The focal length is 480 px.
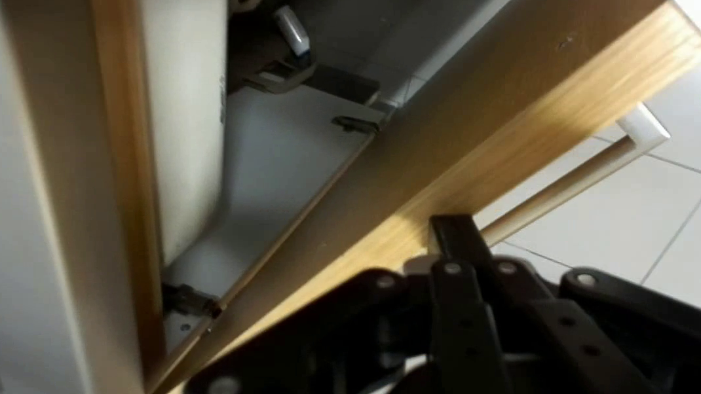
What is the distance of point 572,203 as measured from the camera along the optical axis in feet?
2.974

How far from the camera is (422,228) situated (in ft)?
0.578

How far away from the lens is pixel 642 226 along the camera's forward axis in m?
0.881

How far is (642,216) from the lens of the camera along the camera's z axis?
34.33 inches

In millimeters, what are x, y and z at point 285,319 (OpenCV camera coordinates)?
(-14, 27, 106)

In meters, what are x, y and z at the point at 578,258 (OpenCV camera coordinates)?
(0.458, 0.123, 0.958)

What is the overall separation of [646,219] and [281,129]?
678 millimetres

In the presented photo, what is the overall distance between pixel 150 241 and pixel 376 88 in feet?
2.125

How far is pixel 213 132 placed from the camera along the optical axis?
0.431 m

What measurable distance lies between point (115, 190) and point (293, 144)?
0.487 m

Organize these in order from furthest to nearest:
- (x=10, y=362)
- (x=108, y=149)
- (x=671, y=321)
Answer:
(x=10, y=362) → (x=108, y=149) → (x=671, y=321)

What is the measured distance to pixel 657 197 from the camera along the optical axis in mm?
846

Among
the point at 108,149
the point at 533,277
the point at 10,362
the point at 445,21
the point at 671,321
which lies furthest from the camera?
the point at 445,21

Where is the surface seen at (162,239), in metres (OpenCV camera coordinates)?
(-0.160, 0.036, 0.413)

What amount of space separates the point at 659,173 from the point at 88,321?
35.09 inches

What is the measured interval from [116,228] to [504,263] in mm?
193

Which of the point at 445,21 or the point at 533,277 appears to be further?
the point at 445,21

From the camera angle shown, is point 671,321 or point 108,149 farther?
point 108,149

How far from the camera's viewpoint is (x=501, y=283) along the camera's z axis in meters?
0.120

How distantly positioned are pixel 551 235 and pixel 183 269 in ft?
2.383

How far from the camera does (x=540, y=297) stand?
11.3cm

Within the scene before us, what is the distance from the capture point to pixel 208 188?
1.579ft

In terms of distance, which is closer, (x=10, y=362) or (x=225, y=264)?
(x=10, y=362)
